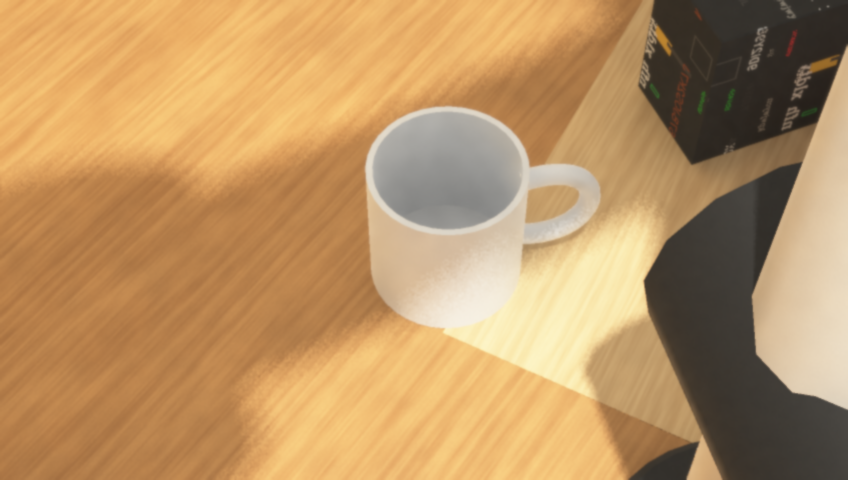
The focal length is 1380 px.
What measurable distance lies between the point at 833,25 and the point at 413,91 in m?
0.222

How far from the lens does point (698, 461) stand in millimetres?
480

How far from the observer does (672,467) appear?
1.910 ft

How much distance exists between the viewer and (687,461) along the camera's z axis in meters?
0.584

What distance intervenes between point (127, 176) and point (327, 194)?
10.6 centimetres

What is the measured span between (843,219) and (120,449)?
0.391 metres

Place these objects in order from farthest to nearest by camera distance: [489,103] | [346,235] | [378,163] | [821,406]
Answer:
[489,103] → [346,235] → [378,163] → [821,406]

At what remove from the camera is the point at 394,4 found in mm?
792

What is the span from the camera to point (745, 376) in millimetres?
401

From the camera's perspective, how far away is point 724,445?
411mm

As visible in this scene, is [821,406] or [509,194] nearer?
[821,406]

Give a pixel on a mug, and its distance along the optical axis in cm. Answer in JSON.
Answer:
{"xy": [457, 191], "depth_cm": 69.1}

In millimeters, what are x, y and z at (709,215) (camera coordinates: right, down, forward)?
(88, -8, 423)

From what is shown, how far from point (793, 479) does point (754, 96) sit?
34.7 centimetres

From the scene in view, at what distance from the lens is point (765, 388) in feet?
1.295

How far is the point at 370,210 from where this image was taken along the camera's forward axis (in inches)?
24.73

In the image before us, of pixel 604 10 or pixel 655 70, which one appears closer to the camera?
pixel 655 70

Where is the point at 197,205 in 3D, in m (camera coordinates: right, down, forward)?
(-0.116, -0.018, 0.707)
